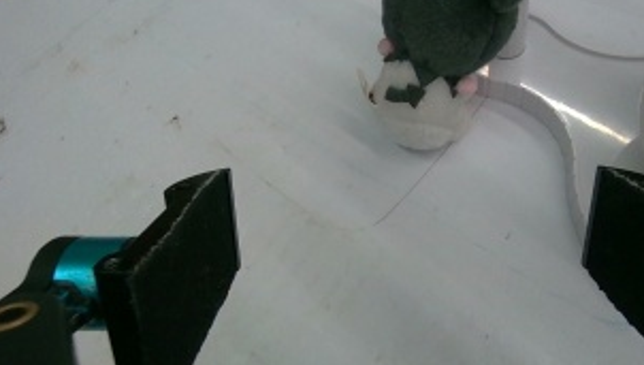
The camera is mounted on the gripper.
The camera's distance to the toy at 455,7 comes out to 184 mm.
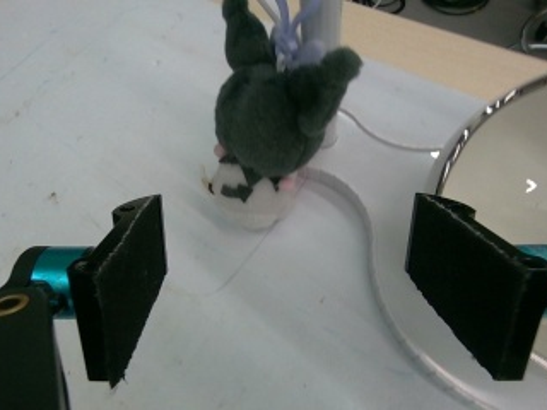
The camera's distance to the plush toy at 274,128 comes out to 183 mm.
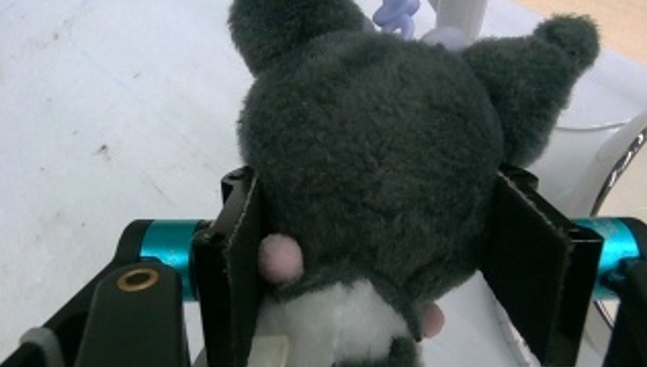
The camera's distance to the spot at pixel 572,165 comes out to 231 mm.
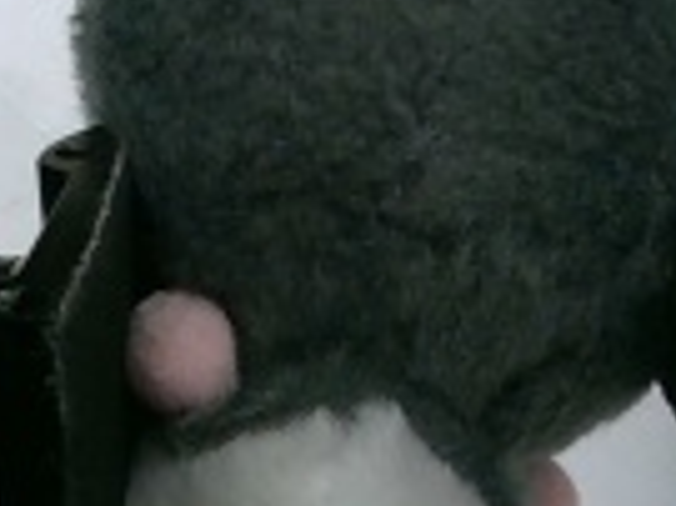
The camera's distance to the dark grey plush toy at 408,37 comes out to 85 mm.
